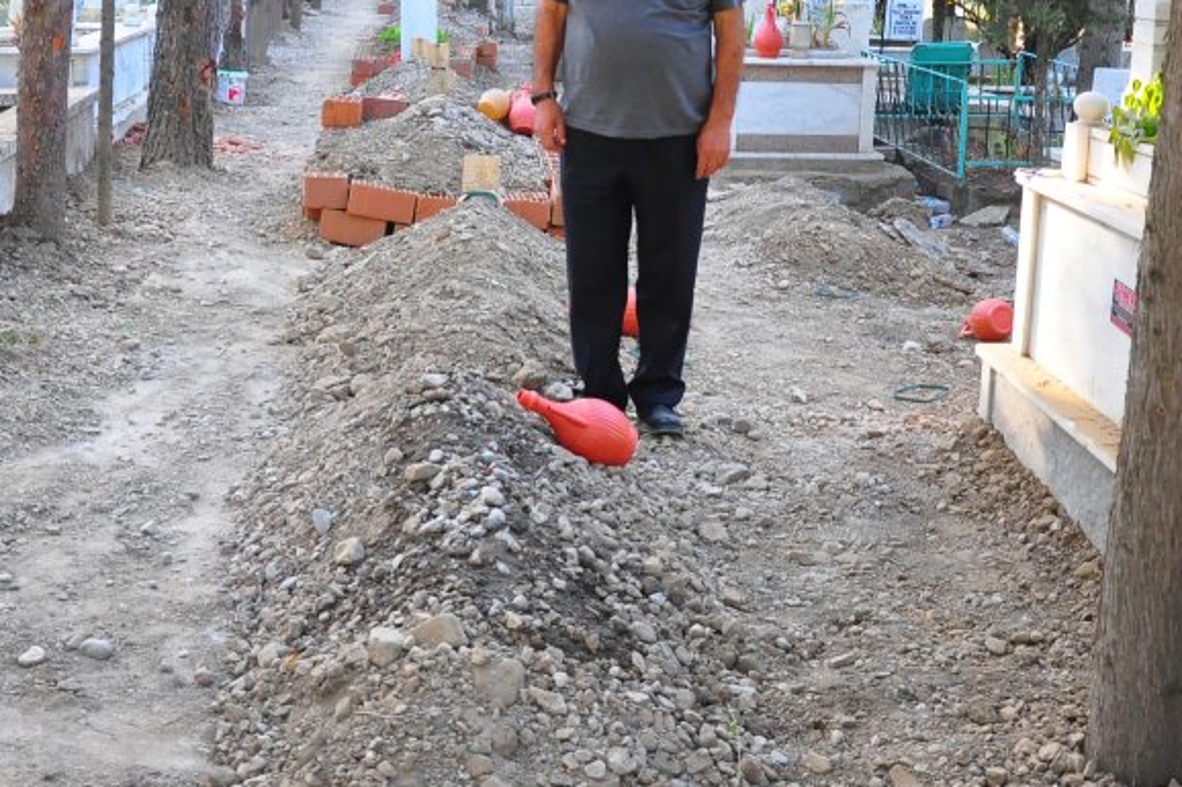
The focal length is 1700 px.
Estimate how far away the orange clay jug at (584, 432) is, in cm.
535.2
